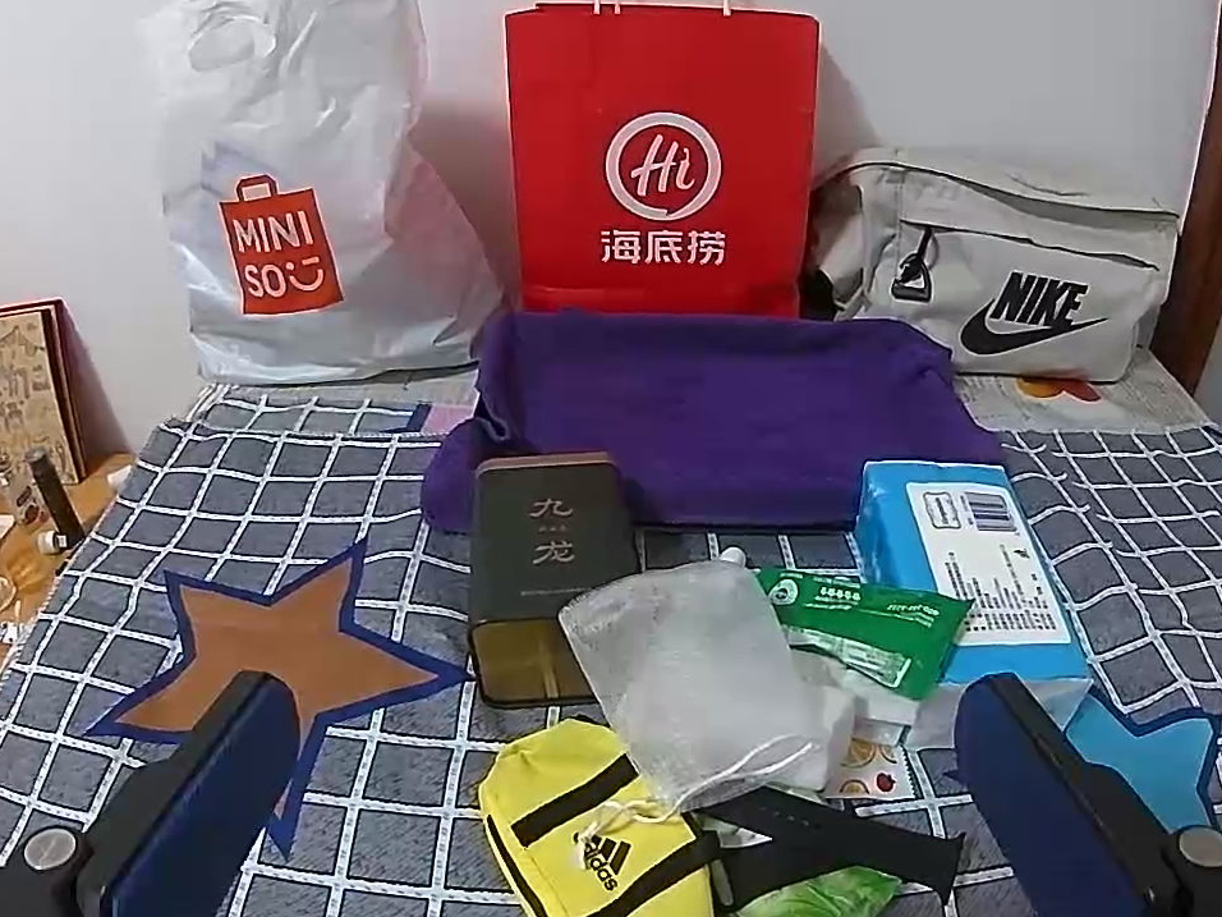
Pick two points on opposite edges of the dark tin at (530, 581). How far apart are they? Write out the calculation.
Actual span ≈ 6.4 cm
Edges: (469, 581), (611, 581)
Span in pixels = 611 − 469 = 142 px
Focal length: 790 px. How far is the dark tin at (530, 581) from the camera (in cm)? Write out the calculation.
Depth = focal length × actual span / span in pixels = 790 × 6.4 / 142 = 35.6 cm
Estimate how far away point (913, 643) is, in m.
0.317
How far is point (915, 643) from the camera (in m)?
0.316
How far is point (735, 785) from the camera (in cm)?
26.8
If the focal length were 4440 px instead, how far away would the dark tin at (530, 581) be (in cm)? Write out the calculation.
Depth = focal length × actual span / span in pixels = 4440 × 6.4 / 142 = 200.1 cm
